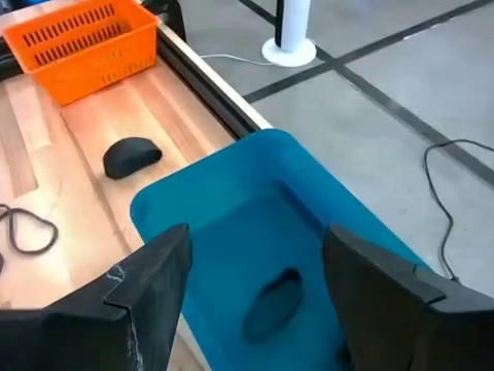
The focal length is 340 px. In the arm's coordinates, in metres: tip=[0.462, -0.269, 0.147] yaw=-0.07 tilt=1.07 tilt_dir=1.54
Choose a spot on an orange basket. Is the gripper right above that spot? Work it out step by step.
Orange basket: at (54, 51)
Where the gripper would land: (259, 355)
Gap right in the picture ≈ -0.241 m
Gap up in the picture ≈ 0.341 m
Picture right, in the arm's axes = (cos(yaw), sin(yaw)) = (cos(-0.07), sin(-0.07)) = (0.998, -0.070)
Picture up, in the arm's axes = (-sin(yaw), cos(yaw)) = (0.070, 0.998)
Move = gap right × picture right + gap up × picture up = -0.241 × (0.998, -0.070) + 0.341 × (0.070, 0.998) = (-0.217, 0.357) m
Goal = tip + move = (0.462, -0.269) + (-0.217, 0.357) = (0.245, 0.088) m
Length of the move = √((-0.217)² + 0.357²) = 0.418 m
Lined up (within 0.02 m)? 0.418 ≥ 0.02, so no
